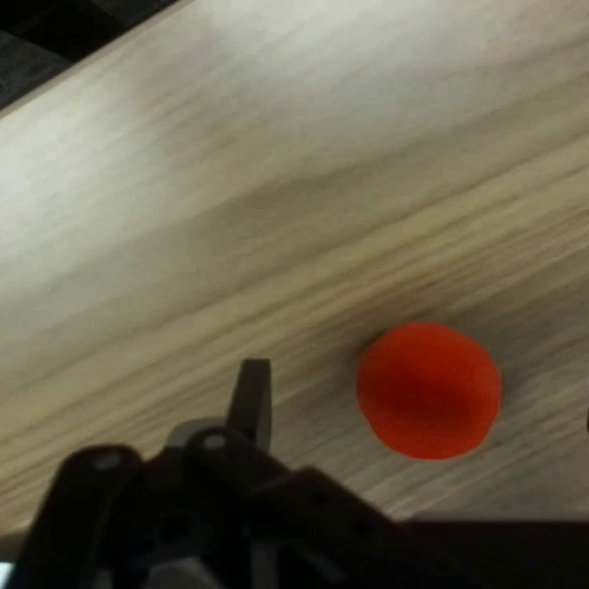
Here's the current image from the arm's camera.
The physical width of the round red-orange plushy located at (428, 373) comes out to 4.3 centimetres.
